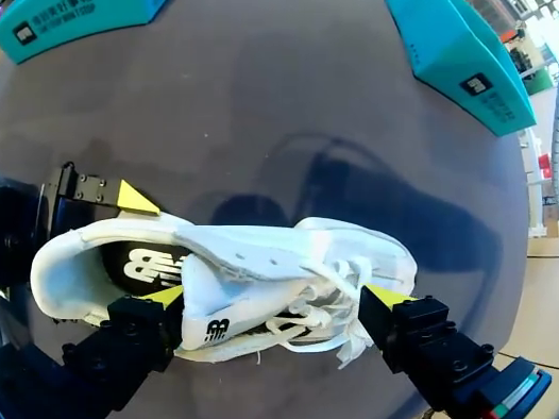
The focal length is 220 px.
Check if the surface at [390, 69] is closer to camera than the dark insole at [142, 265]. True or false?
False

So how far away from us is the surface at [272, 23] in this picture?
0.220 m

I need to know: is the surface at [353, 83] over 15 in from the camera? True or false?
False

